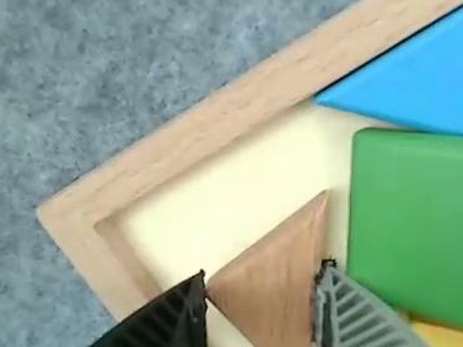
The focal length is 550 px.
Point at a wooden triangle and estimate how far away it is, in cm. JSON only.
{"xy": [262, 289], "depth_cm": 12.0}
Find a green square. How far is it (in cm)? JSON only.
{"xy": [451, 210], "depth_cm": 10.6}
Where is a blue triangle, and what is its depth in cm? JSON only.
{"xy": [451, 77], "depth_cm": 10.3}
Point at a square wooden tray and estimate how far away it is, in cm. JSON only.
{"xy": [159, 215], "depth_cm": 12.2}
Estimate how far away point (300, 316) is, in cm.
12.2
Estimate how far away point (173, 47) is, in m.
0.113
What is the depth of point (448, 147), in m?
0.102
